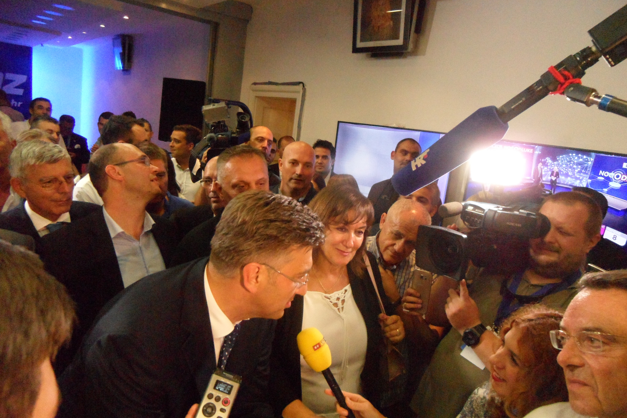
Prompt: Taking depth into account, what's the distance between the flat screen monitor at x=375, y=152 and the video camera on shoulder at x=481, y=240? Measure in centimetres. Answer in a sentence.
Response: The distance separating the flat screen monitor at x=375, y=152 and the video camera on shoulder at x=481, y=240 is roughly 206.3 cm.

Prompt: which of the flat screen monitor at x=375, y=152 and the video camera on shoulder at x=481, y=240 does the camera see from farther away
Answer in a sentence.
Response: Between the flat screen monitor at x=375, y=152 and the video camera on shoulder at x=481, y=240, the object deeper in the scene is the flat screen monitor.

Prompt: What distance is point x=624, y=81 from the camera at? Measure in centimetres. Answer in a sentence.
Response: Point x=624, y=81 sits 220.3 cm from the camera.

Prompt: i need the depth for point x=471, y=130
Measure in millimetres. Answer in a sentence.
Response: Measured from the camera, point x=471, y=130 is 908 mm away.

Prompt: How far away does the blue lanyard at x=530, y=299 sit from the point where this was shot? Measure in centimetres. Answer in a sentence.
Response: In camera coordinates, the blue lanyard at x=530, y=299 has a depth of 136.3 cm.

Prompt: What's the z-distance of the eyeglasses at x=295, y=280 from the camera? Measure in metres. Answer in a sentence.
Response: Along the camera's viewing axis, the eyeglasses at x=295, y=280 is 1.091 m out.

